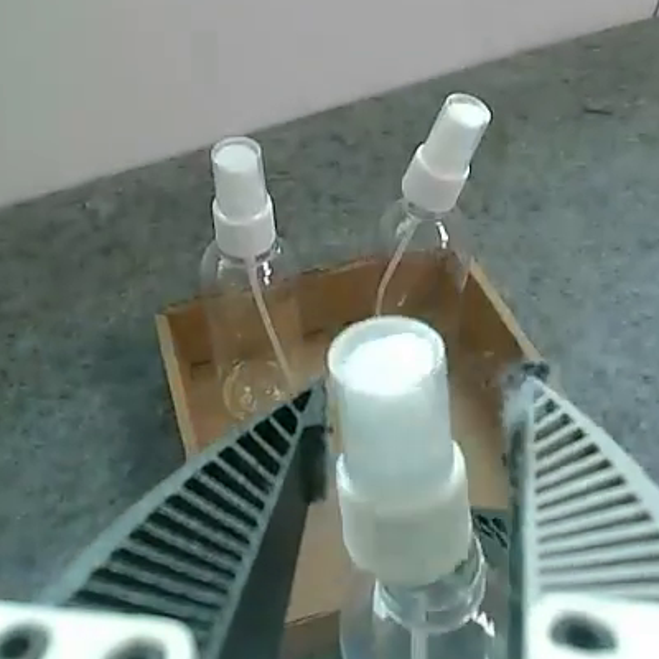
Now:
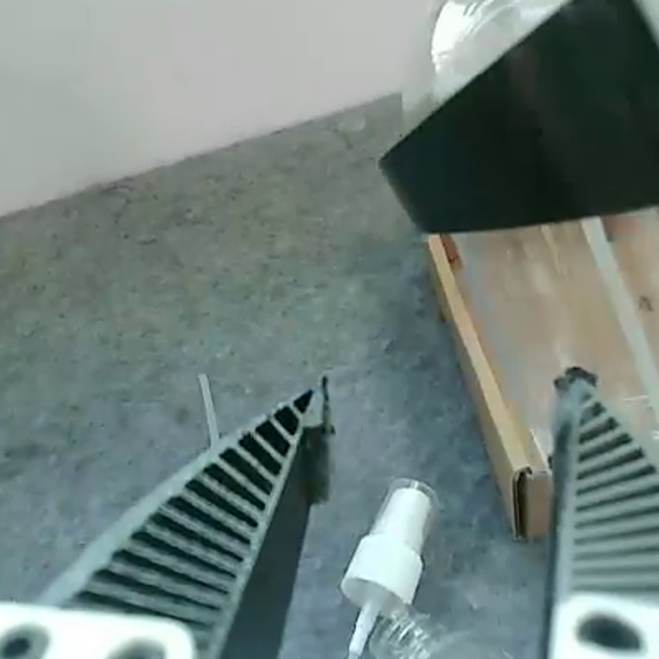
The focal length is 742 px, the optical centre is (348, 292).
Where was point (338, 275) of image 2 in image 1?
[83, 385]
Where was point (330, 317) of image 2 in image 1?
[73, 434]
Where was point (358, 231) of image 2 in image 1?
[106, 331]
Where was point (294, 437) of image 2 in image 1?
on the gripper
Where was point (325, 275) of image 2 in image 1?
[69, 384]
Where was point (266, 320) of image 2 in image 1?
[3, 440]
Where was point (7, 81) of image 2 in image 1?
out of view
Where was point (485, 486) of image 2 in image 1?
hidden
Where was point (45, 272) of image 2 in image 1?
out of view
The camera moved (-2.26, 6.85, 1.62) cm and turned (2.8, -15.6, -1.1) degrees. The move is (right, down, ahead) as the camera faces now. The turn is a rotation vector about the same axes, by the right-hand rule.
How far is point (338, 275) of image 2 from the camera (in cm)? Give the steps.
In image 1: (83, 385)
Lens distortion: small
With the camera's turn undone = (83, 385) rotated by (-2.8, 15.6, 1.1) degrees = (292, 413)
Parallax in y = 413 − 275 = 138 px
Pixels from centre = 413 − 292 = 121 px
Depth = (focal length × move down − pixels from centre × move ahead) / parallax = (742 × 6.85 − 121 × 1.62) / 138 = (5082.7 − 196.02) / 138 = 4886.68 / 138 = 35.4 cm
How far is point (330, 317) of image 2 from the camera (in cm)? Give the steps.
In image 1: (73, 434)
Lens distortion: small
With the camera's turn undone = (73, 434) rotated by (-2.8, 15.6, 1.1) degrees = (282, 459)
Parallax in y = 459 − 317 = 142 px
Pixels from centre = 459 − 292 = 167 px
Depth = (focal length × move down − pixels from centre × move ahead) / parallax = (742 × 6.85 − 167 × 1.62) / 142 = (5082.7 − 270.54) / 142 = 4812.16 / 142 = 33.9 cm
